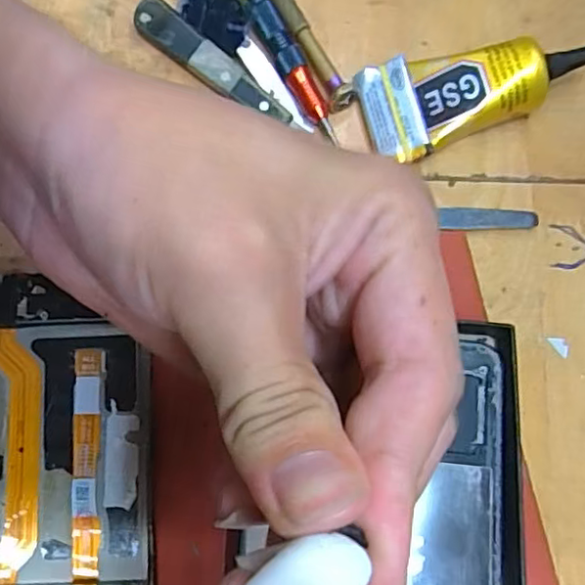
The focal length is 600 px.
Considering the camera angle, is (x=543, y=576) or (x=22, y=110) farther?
(x=543, y=576)

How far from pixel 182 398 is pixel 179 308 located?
114mm

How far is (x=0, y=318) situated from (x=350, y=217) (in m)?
0.159

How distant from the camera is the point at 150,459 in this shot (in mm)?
217

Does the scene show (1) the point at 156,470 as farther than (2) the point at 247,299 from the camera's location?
Yes

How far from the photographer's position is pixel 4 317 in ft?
0.736

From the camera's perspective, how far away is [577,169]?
0.910 feet

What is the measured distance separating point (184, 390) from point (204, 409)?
0.034ft

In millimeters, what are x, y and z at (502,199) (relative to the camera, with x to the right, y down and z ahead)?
(88, -38, 271)

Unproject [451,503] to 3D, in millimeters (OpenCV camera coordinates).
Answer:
(56, 77, 217)

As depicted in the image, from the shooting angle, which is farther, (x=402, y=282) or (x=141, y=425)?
(x=141, y=425)

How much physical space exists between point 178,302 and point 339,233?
0.131 ft

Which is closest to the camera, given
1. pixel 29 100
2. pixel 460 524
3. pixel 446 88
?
pixel 29 100

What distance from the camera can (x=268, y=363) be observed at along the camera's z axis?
0.114 m

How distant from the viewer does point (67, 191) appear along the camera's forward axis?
0.413 ft

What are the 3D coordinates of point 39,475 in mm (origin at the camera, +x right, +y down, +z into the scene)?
(-96, 70, 212)

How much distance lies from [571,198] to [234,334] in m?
0.212

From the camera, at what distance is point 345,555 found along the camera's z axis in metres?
0.098

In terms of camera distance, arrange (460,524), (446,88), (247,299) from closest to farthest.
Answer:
(247,299) < (460,524) < (446,88)

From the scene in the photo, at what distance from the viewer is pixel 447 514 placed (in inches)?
8.49

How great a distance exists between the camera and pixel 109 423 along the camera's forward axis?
21.9 centimetres

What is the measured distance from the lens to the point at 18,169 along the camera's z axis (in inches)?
5.82

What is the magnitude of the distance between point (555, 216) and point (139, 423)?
193 mm
